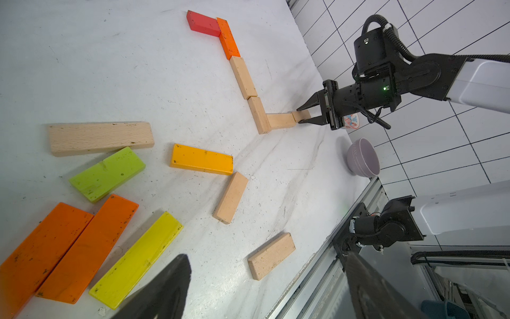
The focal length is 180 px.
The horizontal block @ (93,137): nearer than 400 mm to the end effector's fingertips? Yes
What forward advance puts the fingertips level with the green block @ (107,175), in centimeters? 10.5 cm along the approach axis.
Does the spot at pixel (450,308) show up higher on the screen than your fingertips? No.
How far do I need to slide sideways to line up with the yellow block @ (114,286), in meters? Roughly 0.144 m to the left.
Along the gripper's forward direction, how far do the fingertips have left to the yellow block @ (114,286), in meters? It's 0.041 m.
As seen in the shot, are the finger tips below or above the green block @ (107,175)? In the shot, the finger tips are below the green block @ (107,175).
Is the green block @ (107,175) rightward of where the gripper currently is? No
